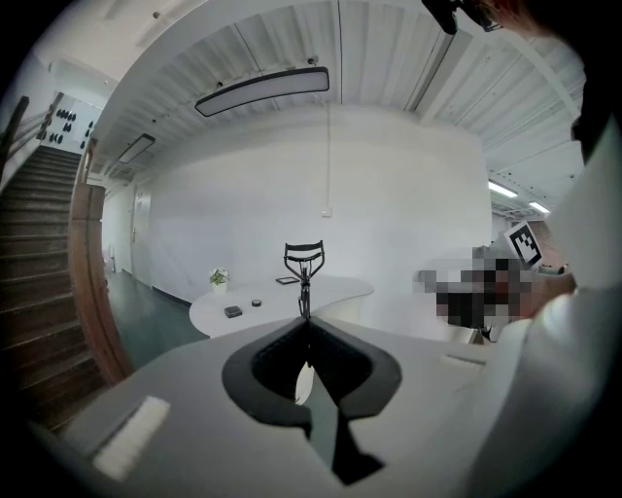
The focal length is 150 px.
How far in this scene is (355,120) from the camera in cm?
126.9

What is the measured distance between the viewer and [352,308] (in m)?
1.001

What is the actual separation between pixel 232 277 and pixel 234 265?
15.5 cm

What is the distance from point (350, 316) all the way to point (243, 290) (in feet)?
2.548

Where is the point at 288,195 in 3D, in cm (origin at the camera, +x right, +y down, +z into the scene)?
(-21.4, -50.7, 141.2)

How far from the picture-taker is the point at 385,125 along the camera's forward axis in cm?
122.6

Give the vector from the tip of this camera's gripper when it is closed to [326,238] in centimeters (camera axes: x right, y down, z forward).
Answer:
(14.8, -12.7, 126.7)

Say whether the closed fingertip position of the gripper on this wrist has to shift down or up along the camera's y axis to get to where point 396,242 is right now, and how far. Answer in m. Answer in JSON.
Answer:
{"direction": "up", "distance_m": 0.090}

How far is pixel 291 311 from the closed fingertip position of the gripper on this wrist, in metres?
0.604

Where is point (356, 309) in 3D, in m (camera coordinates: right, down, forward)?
(0.353, 0.481, 1.033)

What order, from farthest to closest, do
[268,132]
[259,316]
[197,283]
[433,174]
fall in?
[197,283] → [268,132] → [433,174] → [259,316]

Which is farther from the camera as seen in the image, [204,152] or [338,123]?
[204,152]

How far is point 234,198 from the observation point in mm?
1501

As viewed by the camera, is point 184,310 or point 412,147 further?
point 184,310

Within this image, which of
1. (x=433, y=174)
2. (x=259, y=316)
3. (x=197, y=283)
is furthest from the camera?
(x=197, y=283)

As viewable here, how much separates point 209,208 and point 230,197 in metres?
0.342

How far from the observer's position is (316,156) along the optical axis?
1351 mm

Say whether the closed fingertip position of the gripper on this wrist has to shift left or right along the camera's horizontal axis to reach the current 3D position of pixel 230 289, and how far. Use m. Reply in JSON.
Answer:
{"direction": "left", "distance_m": 0.510}

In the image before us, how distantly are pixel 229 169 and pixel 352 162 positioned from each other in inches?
54.46

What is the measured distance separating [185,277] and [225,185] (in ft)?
4.587

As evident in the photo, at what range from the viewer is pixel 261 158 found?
1435mm

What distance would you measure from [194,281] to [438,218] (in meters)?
2.986

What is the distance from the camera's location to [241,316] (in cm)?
56.1

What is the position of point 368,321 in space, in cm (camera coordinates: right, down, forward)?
(60.9, 77.2, 135.3)

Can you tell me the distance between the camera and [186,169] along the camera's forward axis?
160.4 cm

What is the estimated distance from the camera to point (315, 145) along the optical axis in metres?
1.346

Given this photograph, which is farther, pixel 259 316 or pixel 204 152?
pixel 204 152
